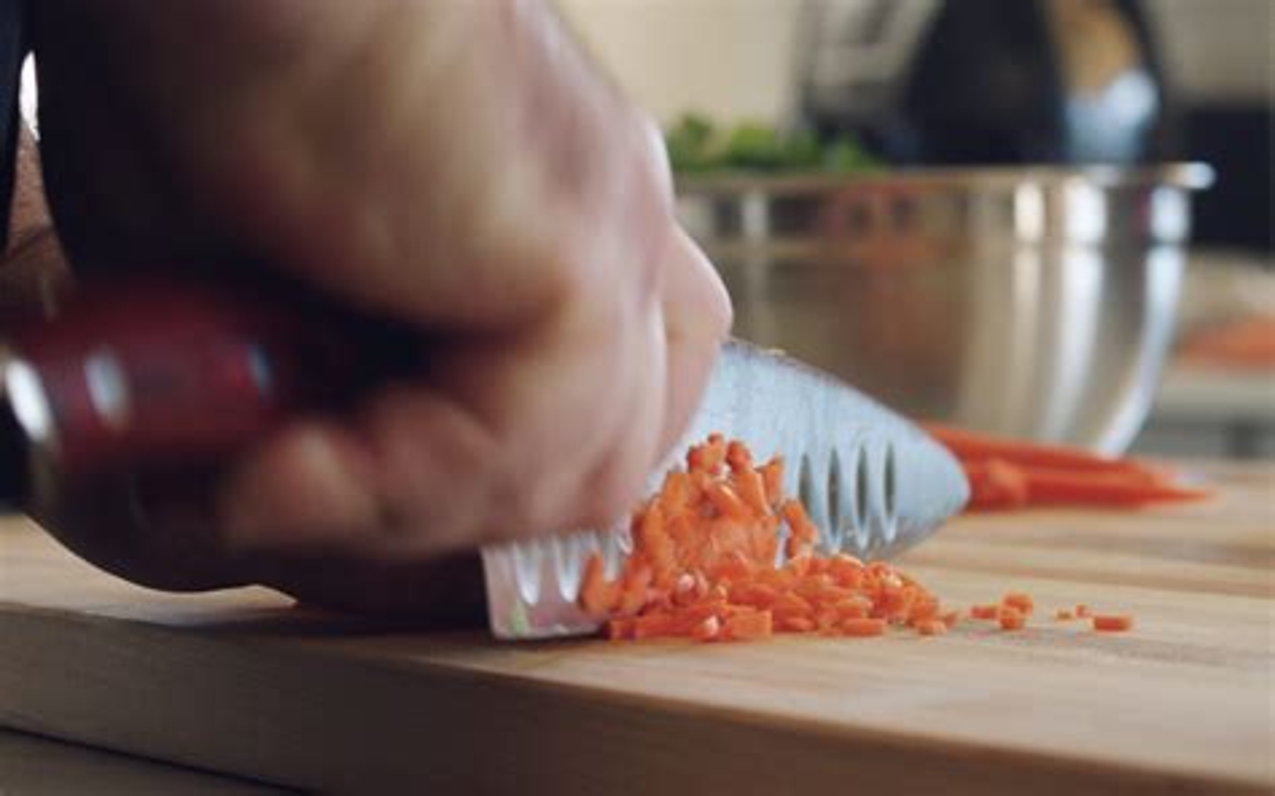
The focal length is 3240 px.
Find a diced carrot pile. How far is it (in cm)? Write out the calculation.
Location: (757, 566)
Opposite edges: (595, 555), (1128, 625)
Span in the image = √((1128 - 595)² + (625 - 555)²) = 538 px
True span ≈ 14.6 cm
Distance = focal length × true span / span in the image = 3240 × 14.6 / 538 = 87.9 cm
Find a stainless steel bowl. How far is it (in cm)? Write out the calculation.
Location: (964, 289)
Opposite edges: (689, 229), (1174, 315)
Span in the image = √((1174 - 689)² + (315 - 229)²) = 493 px
True span ≈ 19.4 cm
Distance = focal length × true span / span in the image = 3240 × 19.4 / 493 = 127.5 cm
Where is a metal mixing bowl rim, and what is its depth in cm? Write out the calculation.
Location: (953, 178)
Opposite edges: (679, 184), (1211, 173)
Span in the image = √((1211 - 679)² + (184 - 173)²) = 532 px
True span ≈ 20.9 cm
Distance = focal length × true span / span in the image = 3240 × 20.9 / 532 = 127.3 cm
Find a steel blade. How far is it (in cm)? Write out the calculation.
Location: (821, 466)
Opposite edges: (488, 579), (918, 428)
Span in the image = √((918 - 488)² + (579 - 428)²) = 456 px
True span ≈ 13.3 cm
Distance = focal length × true span / span in the image = 3240 × 13.3 / 456 = 94.5 cm
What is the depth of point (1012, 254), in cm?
127.5
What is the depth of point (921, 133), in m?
1.398
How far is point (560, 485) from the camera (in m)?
0.768
